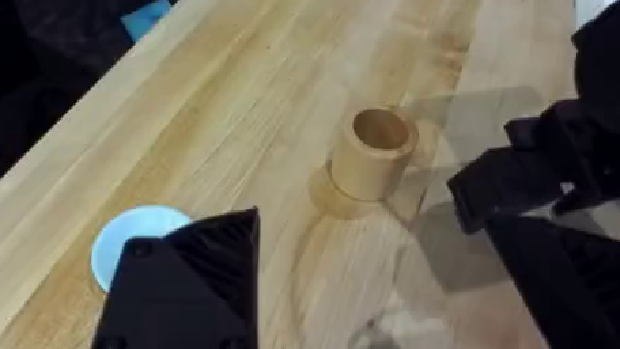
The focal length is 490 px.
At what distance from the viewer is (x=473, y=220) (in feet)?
1.161

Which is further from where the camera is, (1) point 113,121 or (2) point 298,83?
(2) point 298,83

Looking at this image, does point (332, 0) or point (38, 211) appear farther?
point (332, 0)

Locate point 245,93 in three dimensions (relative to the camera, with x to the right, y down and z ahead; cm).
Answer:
(-6.3, -7.9, 47.7)

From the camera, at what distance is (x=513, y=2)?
632 millimetres

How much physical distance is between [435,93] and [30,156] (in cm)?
38.2

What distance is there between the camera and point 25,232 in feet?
1.161

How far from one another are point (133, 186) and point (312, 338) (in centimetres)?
18.6

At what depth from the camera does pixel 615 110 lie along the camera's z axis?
0.770 ft

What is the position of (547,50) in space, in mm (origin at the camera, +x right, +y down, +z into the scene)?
(259, -136, 577)

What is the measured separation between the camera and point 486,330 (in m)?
0.361

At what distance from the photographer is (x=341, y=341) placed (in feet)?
1.118

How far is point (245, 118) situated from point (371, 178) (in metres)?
0.137

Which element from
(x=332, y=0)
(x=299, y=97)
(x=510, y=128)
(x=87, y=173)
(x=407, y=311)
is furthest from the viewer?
(x=332, y=0)

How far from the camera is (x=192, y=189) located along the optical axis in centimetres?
40.0

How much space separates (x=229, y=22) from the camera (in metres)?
0.541

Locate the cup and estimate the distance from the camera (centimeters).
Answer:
(377, 152), 37.4 centimeters

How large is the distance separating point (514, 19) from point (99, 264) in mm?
529
